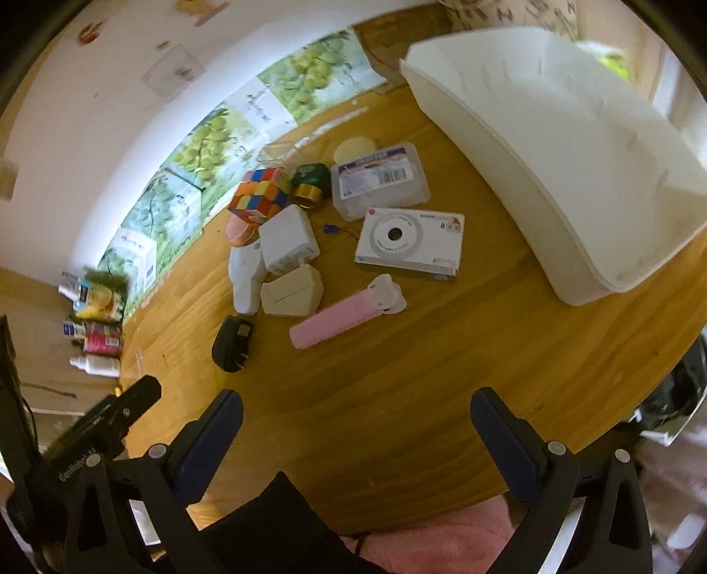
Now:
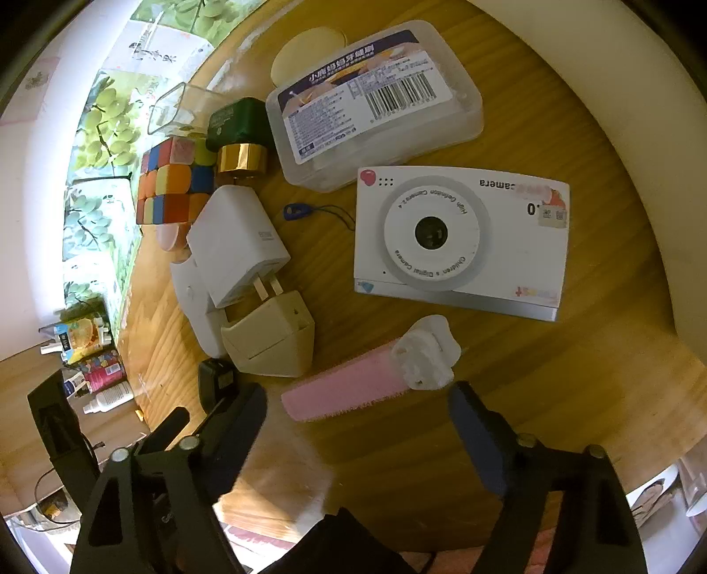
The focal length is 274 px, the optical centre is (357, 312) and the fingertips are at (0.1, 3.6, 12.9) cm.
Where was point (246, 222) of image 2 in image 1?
[303, 223]
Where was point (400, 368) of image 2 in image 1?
[371, 298]
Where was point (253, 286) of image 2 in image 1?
[296, 259]
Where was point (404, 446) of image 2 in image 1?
[365, 382]
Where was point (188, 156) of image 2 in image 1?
[279, 183]
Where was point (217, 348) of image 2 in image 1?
[249, 305]
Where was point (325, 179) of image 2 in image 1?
[351, 212]
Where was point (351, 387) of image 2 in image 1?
[340, 315]
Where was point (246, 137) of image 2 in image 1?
[316, 183]
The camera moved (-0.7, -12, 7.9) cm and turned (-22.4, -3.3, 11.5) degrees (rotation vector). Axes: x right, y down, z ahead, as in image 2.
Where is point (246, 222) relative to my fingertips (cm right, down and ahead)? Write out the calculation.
Match in image 1: (303, 223)
Lens distortion: noticeable, but triangulation still works here
Without the rotation = (303, 223) rotated by (22.4, 3.3, -11.5) degrees = (276, 98)
Shift in y = 98 - 222 = -124 px
Pixels from centre = 98 - 312 = -214 px
Depth = (focal length · move down - pixels from centre · move ahead) / shift = (274 · (-12) - (-214) · 7.9) / (-124) = (-3288 - (-1690.6)) / (-124) = -1597.4 / (-124) = 12.9 cm
Right of the camera ≈ -5.8 cm
Down from the camera ≈ -4.7 cm
From the fingertips = (right, down, depth) - fingertips = (-5.8, -4.7, 12.9) - (0.1, 3.6, 12.9) = (-5.9, -8.3, 0.0) cm
Between the fingers? no
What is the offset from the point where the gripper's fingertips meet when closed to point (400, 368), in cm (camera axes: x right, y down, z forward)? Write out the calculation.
Match in image 1: (371, 298)
Lens distortion: small
Without the rotation = (371, 298) rotated by (22.4, 3.3, -11.5) degrees = (374, 178)
Shift in y = 178 - 368 = -190 px
Pixels from centre = 178 - 312 = -134 px
Depth = (focal length · move down - pixels from centre · move ahead) / shift = (274 · (-12) - (-134) · 7.9) / (-190) = (-3288 - (-1058.6)) / (-190) = -2229.4 / (-190) = 11.7 cm
Right of the camera = (x - centre x) · depth / focal length = (400 - 357) · 11.7 / 274 = 1.8 cm
Down from the camera = (y - centre y) · depth / focal length = (368 - 312) · 11.7 / 274 = 2.4 cm
From the fingertips = (right, down, depth) - fingertips = (1.8, 2.4, 11.7) - (0.1, 3.6, 12.9) = (1.7, -1.2, -1.2) cm
Between the fingers? maybe
